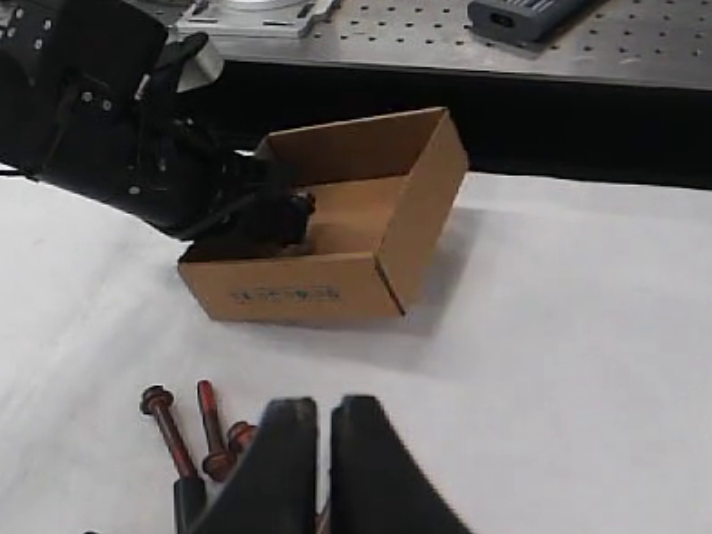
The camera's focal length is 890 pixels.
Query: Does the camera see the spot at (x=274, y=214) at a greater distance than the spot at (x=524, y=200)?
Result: no
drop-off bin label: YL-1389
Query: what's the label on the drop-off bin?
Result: the drop-off bin's label is YL-1389.
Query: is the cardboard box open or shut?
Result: the cardboard box is open.
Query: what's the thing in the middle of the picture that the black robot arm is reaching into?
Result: it's a brown cardboard box.
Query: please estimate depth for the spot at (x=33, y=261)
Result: I'd say 657 millimeters.
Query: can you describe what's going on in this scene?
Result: a black robot arm on the left is reaching into a cardboard box on a white surface. some reddish bolts lie near the bottom left, next to the dark gripper fingers at the bottom edge. a metal surface with holes in it runs along the back.
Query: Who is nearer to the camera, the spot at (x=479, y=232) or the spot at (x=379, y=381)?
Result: That would be the spot at (x=379, y=381).
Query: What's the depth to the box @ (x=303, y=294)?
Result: Approximately 529 millimeters.
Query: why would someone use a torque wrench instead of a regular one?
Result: a torque wrench lets you tighten a bolt to a set torque so it's not too loose or too tight.
